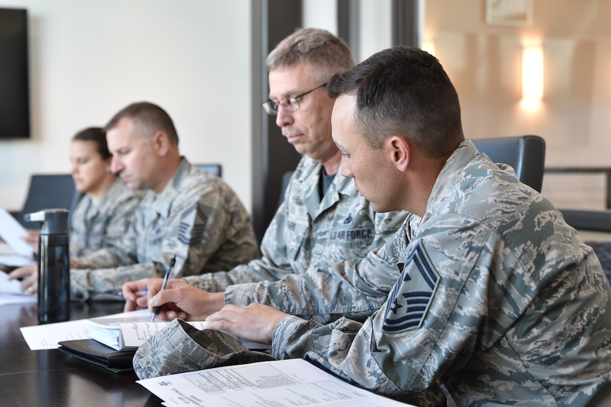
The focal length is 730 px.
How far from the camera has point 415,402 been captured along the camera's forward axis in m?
1.04

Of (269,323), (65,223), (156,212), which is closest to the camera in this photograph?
(269,323)

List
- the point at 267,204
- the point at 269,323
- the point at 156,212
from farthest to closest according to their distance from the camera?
the point at 267,204 > the point at 156,212 > the point at 269,323

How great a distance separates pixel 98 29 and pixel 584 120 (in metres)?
3.45

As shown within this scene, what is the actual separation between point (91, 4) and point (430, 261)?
4719 mm

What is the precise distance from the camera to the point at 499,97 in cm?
351

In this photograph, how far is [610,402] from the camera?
101cm

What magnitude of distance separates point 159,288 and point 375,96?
2.67ft

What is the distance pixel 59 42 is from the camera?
5.11 metres

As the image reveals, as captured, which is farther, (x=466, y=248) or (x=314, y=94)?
(x=314, y=94)

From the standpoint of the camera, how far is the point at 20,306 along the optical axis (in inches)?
74.8

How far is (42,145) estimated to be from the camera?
5.13 m

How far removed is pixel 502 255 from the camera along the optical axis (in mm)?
995

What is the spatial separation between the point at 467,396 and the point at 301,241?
0.93 m

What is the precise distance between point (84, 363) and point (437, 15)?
2.62 meters

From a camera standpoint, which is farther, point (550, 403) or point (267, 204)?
point (267, 204)

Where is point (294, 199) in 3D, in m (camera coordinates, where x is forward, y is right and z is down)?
(2.04, -0.03, -0.01)

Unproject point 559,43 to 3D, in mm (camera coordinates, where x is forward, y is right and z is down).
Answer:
(3322, 1157, -729)

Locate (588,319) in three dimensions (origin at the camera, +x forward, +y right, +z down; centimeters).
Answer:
(103, 40, 16)

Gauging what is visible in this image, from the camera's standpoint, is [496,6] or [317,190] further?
[496,6]

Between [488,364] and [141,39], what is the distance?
472 cm

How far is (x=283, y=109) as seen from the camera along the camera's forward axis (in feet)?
6.54

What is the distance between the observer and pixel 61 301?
1.71 meters
